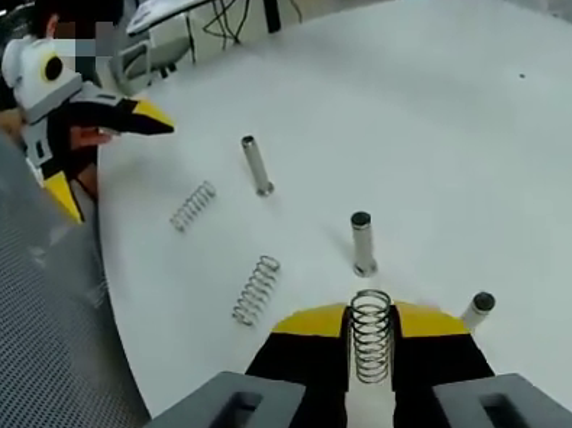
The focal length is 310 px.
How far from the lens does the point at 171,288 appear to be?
23.6 centimetres

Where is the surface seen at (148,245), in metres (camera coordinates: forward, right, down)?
(0.271, -0.132, 0.032)

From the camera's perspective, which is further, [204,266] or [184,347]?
[204,266]

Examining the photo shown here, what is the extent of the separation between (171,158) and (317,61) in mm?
280

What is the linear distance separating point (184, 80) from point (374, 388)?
0.556 metres

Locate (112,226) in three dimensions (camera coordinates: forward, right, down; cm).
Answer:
(30.0, -19.3, 2.0)

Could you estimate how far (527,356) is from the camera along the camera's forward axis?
135 mm

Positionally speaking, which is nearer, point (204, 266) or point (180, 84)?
point (204, 266)

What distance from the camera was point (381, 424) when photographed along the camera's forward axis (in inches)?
5.59

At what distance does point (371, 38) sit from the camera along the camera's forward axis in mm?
493

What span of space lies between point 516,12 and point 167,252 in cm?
103.0

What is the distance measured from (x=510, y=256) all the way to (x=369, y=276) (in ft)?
0.353

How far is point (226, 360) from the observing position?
190 millimetres

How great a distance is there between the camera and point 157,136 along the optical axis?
0.398 meters

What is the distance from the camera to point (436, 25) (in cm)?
50.8

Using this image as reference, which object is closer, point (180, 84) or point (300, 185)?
point (300, 185)

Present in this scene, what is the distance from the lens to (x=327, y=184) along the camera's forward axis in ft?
0.890
